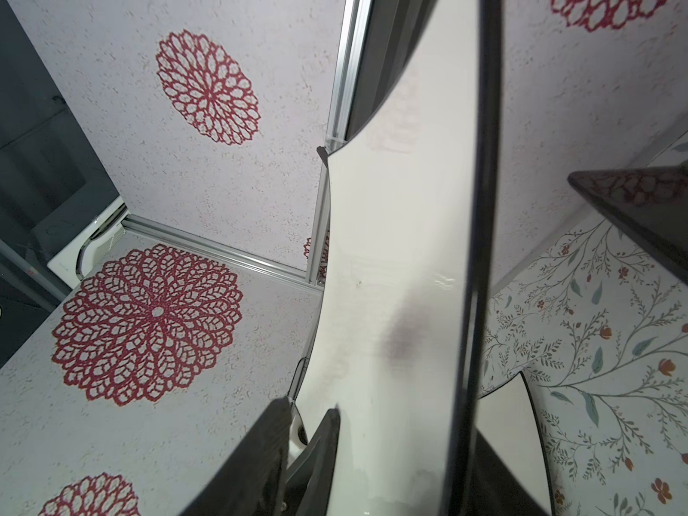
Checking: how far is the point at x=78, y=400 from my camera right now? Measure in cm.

About 61.4 cm.

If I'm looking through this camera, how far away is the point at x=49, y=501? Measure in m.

About 0.536 m.

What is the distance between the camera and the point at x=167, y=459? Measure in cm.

About 58.7 cm.

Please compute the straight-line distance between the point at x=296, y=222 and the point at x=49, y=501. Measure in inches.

About 24.5 in.

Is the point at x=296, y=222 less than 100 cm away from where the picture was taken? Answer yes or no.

Yes.

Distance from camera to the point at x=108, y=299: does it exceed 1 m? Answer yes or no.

No.

